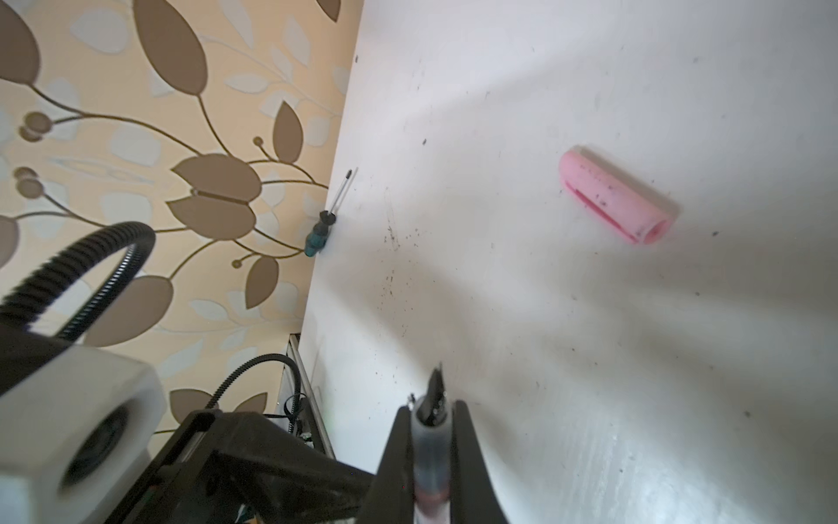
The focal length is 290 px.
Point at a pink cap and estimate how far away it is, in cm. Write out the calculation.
Pixel: (626, 212)
Edges: (559, 166), (661, 236)
Apparent size = √((661 - 559)² + (236 - 166)²) = 124 px
Real size ≈ 5.5 cm
Distance from the camera = focal length · real size / apparent size = 290 · 5.5 / 124 = 12.9 cm
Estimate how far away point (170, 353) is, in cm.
56.4
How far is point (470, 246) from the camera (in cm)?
21.6
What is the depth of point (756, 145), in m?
0.10
